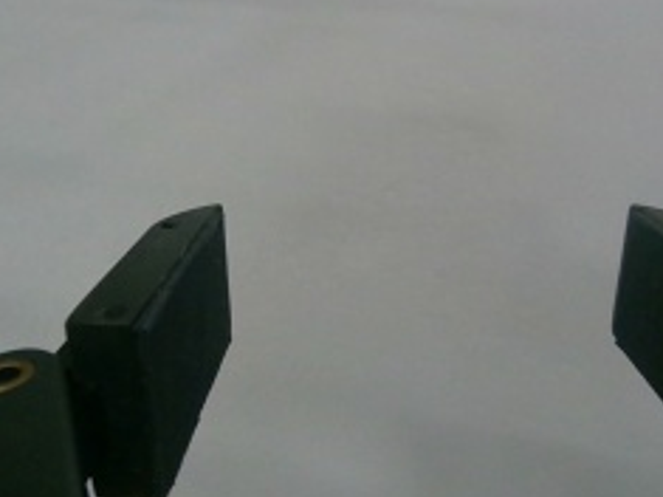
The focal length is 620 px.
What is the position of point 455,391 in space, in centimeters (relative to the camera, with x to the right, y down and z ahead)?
(3.4, 3.9, 16.9)

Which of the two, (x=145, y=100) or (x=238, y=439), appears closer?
(x=238, y=439)

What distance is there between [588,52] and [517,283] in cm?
9.9

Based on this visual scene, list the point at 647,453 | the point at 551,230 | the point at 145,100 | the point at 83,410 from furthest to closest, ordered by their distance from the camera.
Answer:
1. the point at 145,100
2. the point at 551,230
3. the point at 647,453
4. the point at 83,410

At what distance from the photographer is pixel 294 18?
252 millimetres

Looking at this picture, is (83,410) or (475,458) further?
(475,458)

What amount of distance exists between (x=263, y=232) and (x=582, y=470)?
0.117m

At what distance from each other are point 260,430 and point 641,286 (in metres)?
0.115

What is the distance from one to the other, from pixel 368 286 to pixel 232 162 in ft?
0.233

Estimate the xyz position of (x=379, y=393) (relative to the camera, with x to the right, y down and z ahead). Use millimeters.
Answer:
(14, 40, 172)

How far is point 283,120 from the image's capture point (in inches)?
8.93

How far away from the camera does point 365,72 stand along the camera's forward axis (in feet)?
0.759

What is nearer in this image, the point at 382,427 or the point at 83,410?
the point at 83,410

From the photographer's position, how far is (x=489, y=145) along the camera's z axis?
206 millimetres

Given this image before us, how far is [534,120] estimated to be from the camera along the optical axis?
8.19 inches

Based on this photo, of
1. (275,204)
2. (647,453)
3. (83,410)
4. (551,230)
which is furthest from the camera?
(275,204)

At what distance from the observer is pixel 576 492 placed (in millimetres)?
152

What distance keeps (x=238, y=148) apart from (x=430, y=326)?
97mm

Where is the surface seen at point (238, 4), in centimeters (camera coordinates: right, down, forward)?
(-4.0, -10.6, 26.3)

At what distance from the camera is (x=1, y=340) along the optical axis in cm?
20.2

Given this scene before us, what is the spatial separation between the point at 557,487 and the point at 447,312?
0.178 feet

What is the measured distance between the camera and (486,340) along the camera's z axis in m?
0.174

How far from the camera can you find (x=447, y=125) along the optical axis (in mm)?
213
